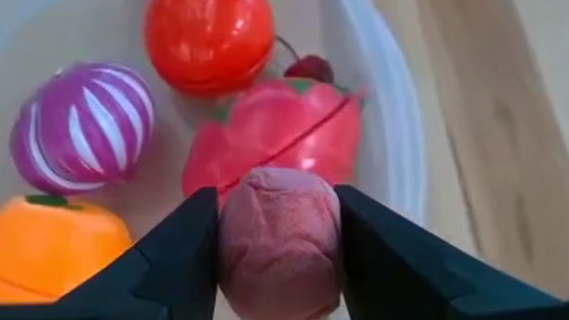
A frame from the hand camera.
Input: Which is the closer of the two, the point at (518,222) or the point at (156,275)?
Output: The point at (156,275).
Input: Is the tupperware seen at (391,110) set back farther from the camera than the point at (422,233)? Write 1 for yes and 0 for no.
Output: 1
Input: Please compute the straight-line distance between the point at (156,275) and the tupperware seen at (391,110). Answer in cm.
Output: 16.5 cm.
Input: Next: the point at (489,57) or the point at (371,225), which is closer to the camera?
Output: The point at (371,225).
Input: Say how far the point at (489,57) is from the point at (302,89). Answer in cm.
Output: 10.3 cm.
